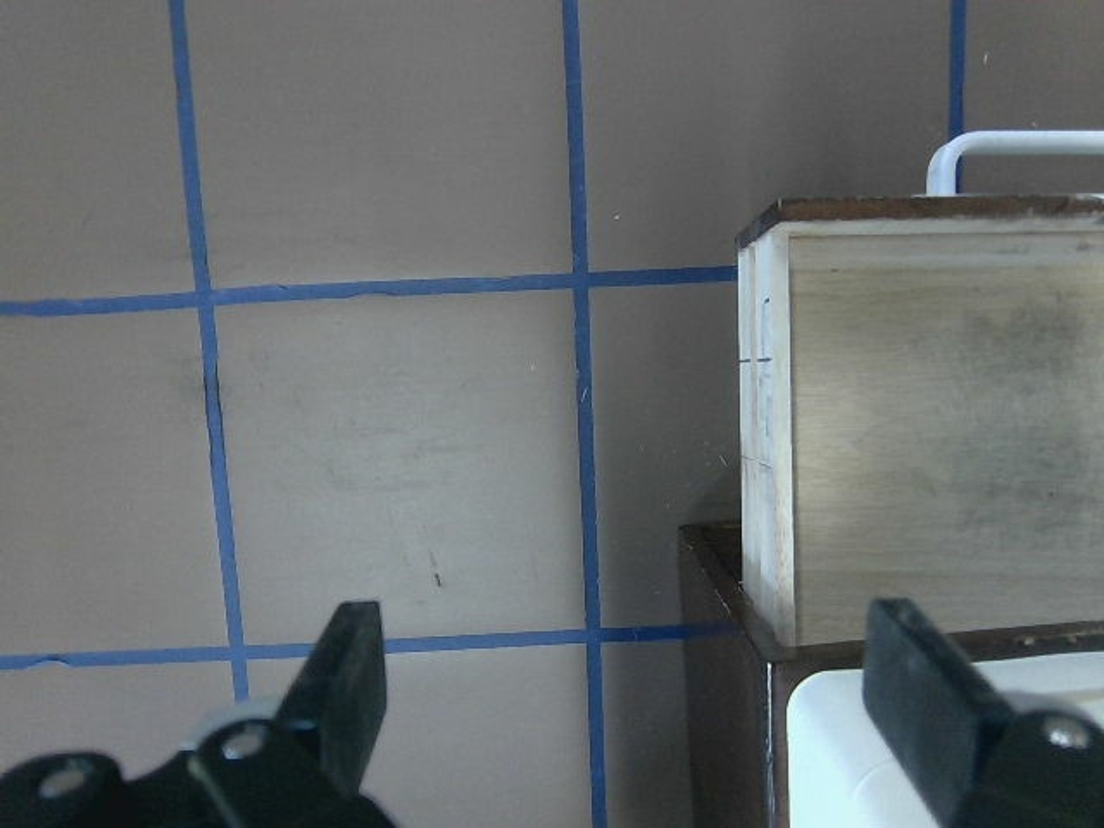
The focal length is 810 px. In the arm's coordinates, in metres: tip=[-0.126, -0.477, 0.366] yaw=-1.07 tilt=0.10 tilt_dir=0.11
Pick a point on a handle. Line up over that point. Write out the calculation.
Handle: pixel (997, 142)
Where the gripper would land: (576, 407)
Gap right in the image ≈ 0.188 m
Gap up in the image ≈ 0.133 m
Image right, in the arm's axes = (cos(yaw), sin(yaw)) = (cos(-1.07), sin(-1.07)) = (0.480, -0.877)
Image up, in the arm's axes = (-sin(yaw), cos(yaw)) = (0.877, 0.480)
Move = gap right × image right + gap up × image up = 0.188 × (0.480, -0.877) + 0.133 × (0.877, 0.480) = (0.207, -0.101) m
New position = tip + move = (-0.126, -0.477) + (0.207, -0.101) = (0.081, -0.578) m
Distance to move = √(0.207² + (-0.101)²) = 0.230 m
Lined up already (within 0.02 m)? 0.230 ≥ 0.02, so no
